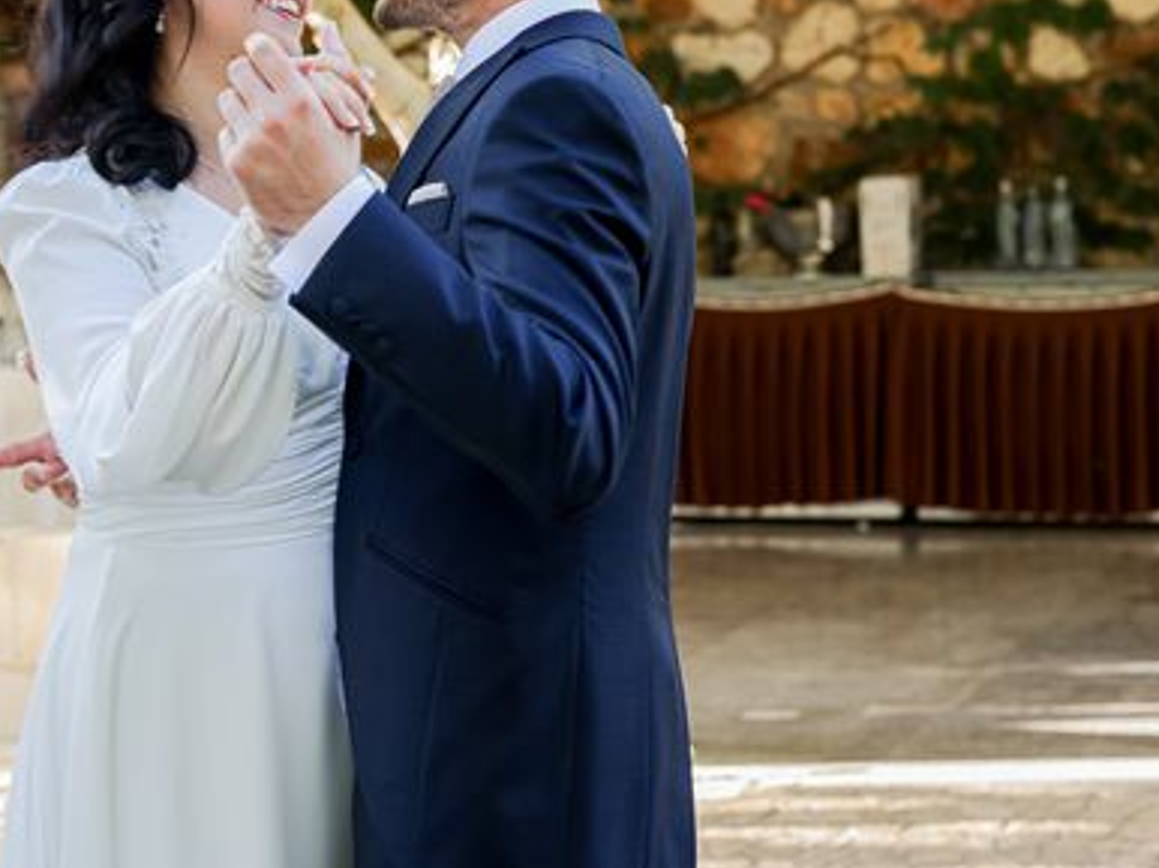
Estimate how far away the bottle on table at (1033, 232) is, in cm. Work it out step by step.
Edges: (1033, 185), (1035, 269)
Actual size: about 28.9 cm
Size in pixels = sqrt((1035 - 1033)^2 + (269 - 185)^2) = 84 px
Focal length: about 3000 px
Distance = focal length * actual size / size in pixels = 3000 * 28.9 / 84 = 1032.1 cm
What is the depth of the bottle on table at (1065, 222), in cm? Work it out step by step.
Edges: (1060, 176), (1064, 270)
Actual size: about 32.1 cm
Size in pixels = sqrt((1064 - 1060)^2 + (270 - 176)^2) = 94 px
Distance = focal length * actual size / size in pixels = 3000 * 32.1 / 94 = 1024.5 cm
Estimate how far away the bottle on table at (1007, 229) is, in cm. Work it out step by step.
Edges: (1007, 178), (1007, 269)
Actual size: about 31.2 cm
Size in pixels = 269 - 178 = 91 px
Distance = focal length * actual size / size in pixels = 3000 * 31.2 / 91 = 1028.6 cm
